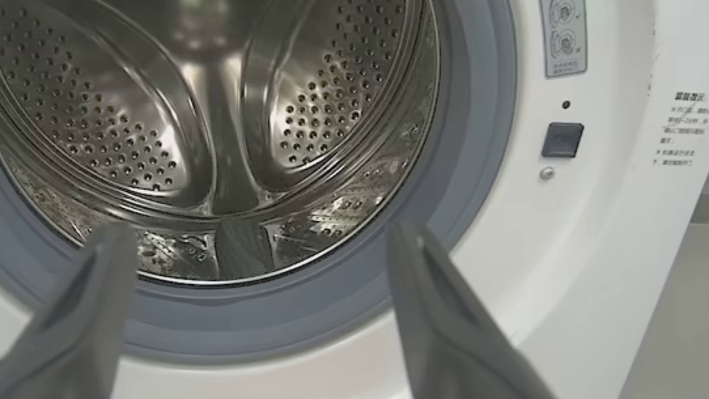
camera range to the drum located at 207,60 - 73 cm.
farthest of the spot at pixel 679,77 and the spot at pixel 100,174 - The spot at pixel 100,174.
the spot at pixel 663,202 z distance from camera - 45 cm.
the spot at pixel 663,153 depth value - 43 cm.
viewer distance to the spot at pixel 704,41 - 40 cm.
true distance the spot at pixel 100,174 to the drum located at 207,60 - 19 cm.
the spot at pixel 472,71 z distance from camera - 39 cm.
the spot at pixel 344,302 z distance from camera - 45 cm.
